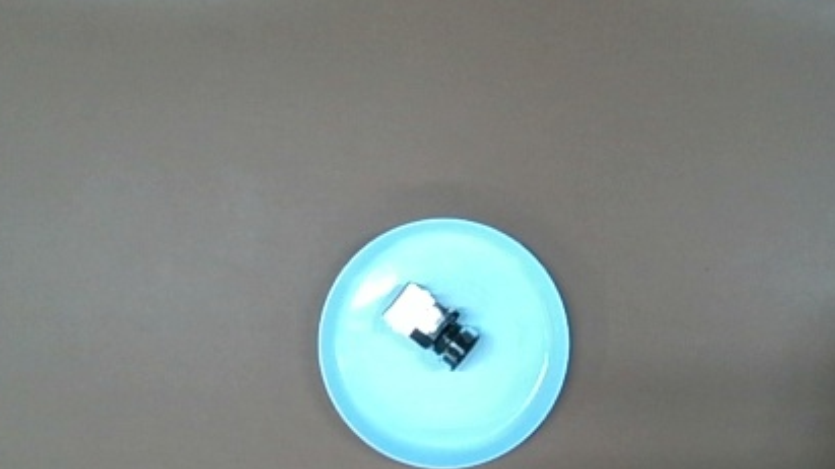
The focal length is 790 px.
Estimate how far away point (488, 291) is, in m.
0.592
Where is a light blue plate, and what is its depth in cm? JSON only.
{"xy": [427, 415], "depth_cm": 59.9}
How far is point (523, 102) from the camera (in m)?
0.592
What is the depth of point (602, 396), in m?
0.599
